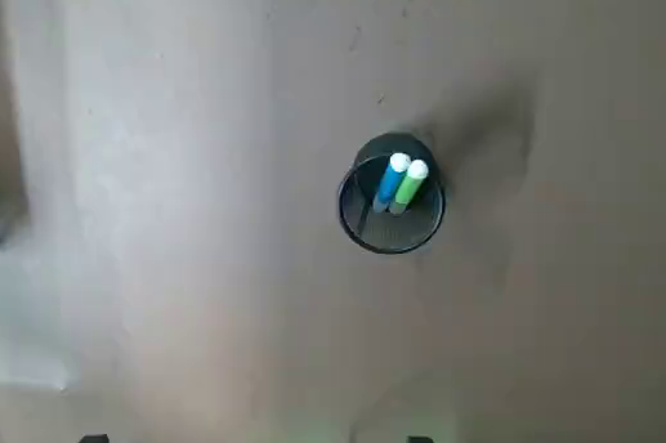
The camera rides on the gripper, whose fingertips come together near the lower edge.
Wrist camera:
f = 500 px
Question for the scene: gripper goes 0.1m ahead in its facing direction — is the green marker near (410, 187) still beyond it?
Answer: Yes
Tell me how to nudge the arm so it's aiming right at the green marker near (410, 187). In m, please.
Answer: right: 0.106; up: 0.089
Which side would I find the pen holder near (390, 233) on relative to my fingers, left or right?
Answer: right
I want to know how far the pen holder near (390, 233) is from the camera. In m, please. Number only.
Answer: 0.465
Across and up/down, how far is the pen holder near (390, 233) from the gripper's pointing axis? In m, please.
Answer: right: 0.102; up: 0.049
